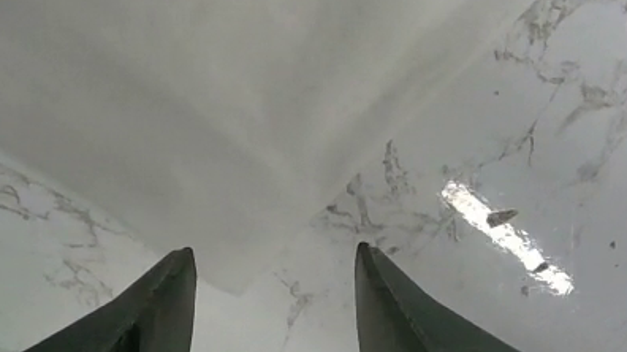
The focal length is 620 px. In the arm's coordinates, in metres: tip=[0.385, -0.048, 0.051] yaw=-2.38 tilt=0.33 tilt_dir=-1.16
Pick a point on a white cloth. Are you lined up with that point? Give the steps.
White cloth: pixel (187, 5)
Going straight down, the gripper lands at: (257, 170)
Error right in the picture: about -0.016 m
Error up in the picture: about 0.050 m
Picture right, in the arm's axes = (cos(yaw), sin(yaw)) = (cos(-2.38), sin(-2.38)) = (-0.724, -0.690)
Picture up, in the arm's axes = (-sin(yaw), cos(yaw)) = (0.690, -0.724)
Move = error right * picture right + error up * picture up = -0.016 * (-0.724, -0.690) + 0.050 * (0.690, -0.724) = (0.046, -0.025) m
New position = tip + move = (0.385, -0.048) + (0.046, -0.025) = (0.431, -0.073) m
Length of the move = sqrt(0.046^2 + (-0.025)^2) = 0.052 m
Lined up (within 0.02 m)? 0.052 >= 0.02, so no
